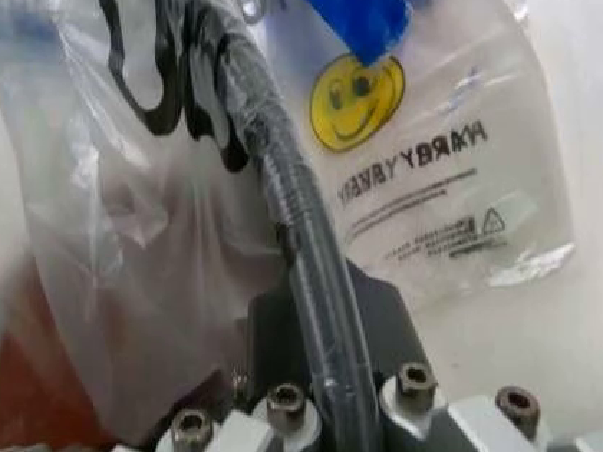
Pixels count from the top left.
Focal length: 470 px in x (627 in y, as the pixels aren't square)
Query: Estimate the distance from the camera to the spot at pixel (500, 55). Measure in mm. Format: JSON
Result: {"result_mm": 398}
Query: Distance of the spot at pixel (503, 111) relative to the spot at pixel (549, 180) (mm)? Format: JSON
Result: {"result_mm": 58}
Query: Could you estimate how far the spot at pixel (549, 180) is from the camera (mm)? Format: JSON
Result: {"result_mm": 407}
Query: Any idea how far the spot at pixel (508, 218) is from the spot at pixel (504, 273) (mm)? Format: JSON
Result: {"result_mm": 38}
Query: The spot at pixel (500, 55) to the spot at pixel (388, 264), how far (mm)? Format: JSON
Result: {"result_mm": 161}
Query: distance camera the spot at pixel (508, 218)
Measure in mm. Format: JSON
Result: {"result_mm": 424}
